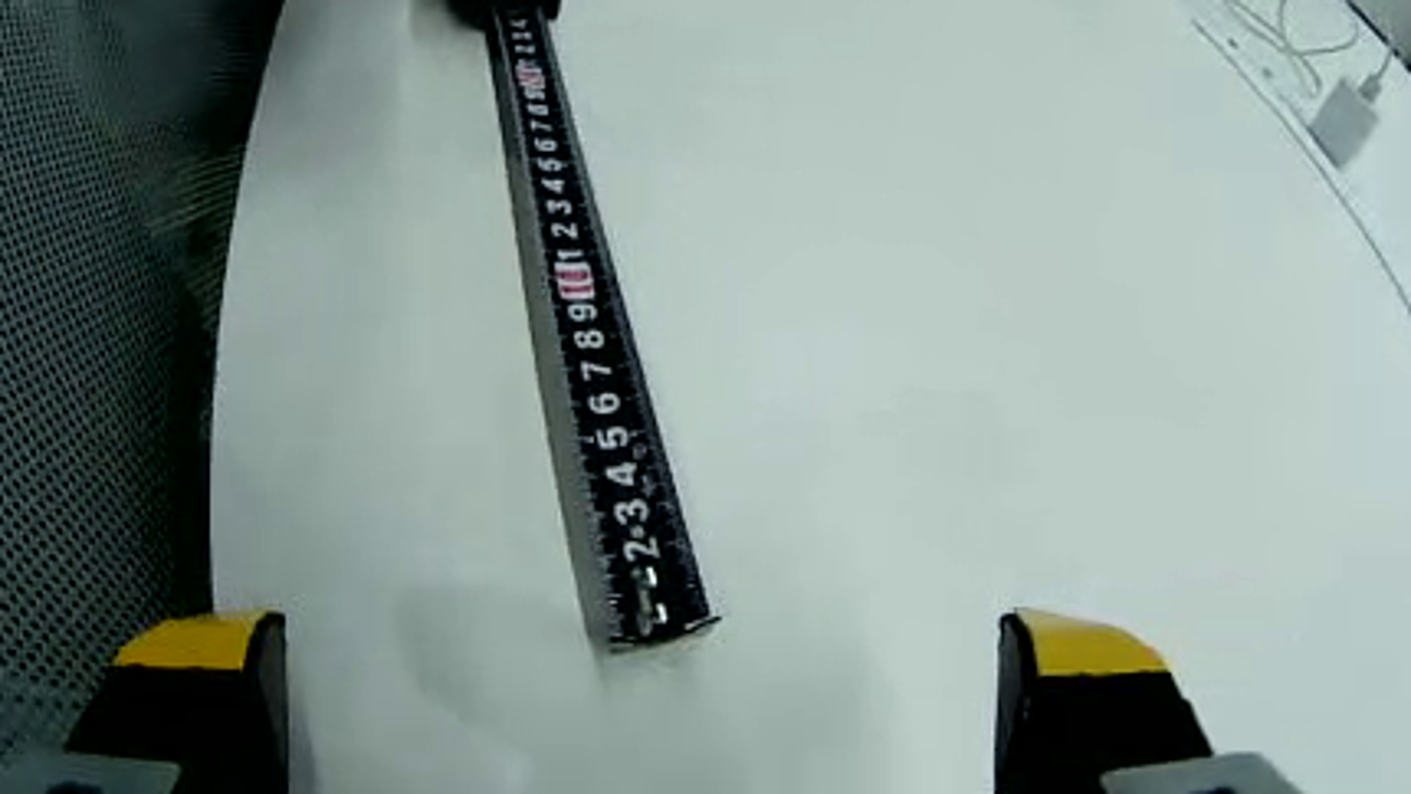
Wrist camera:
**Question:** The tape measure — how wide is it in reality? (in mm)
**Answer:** The span of the tape measure from edge to edge is 26 mm.

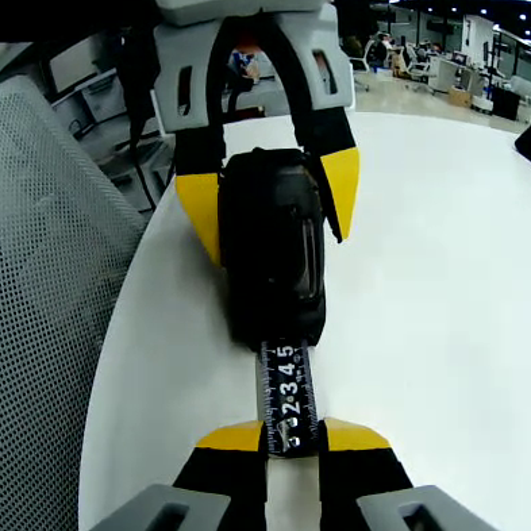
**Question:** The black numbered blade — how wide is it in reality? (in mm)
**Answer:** The span of the black numbered blade from edge to edge is 22 mm.

